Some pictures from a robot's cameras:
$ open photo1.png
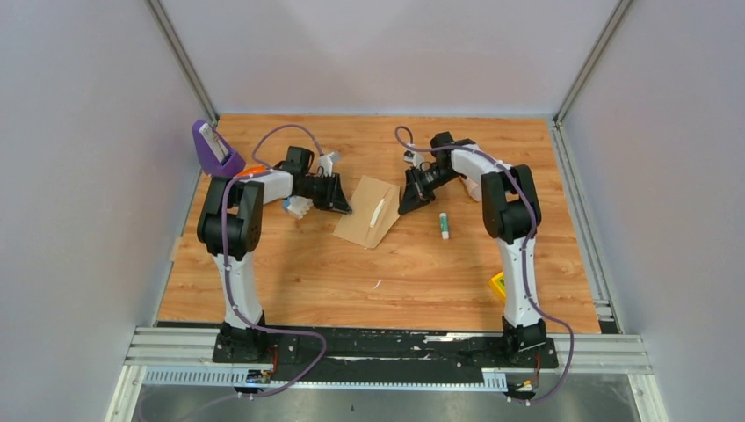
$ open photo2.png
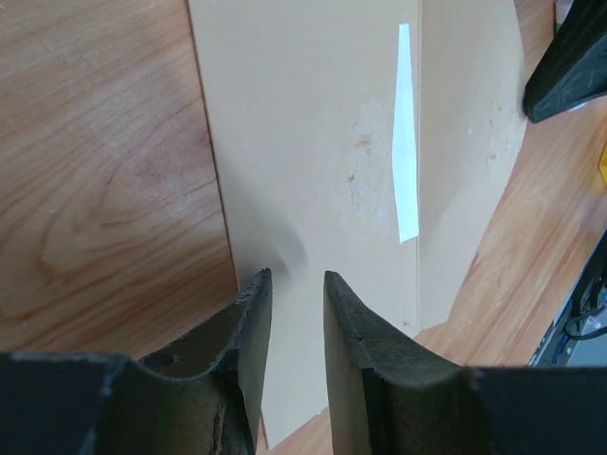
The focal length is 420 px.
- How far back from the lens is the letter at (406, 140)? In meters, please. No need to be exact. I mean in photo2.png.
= 0.19
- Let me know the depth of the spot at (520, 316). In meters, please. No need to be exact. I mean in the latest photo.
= 0.37
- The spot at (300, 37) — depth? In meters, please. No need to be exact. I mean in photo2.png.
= 0.14
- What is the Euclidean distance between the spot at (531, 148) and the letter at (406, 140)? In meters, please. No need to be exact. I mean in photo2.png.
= 0.16
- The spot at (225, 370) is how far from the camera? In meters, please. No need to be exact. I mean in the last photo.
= 0.07
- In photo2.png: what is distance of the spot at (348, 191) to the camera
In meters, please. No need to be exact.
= 0.17
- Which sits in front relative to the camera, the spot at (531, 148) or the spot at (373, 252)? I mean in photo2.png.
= spot at (373, 252)
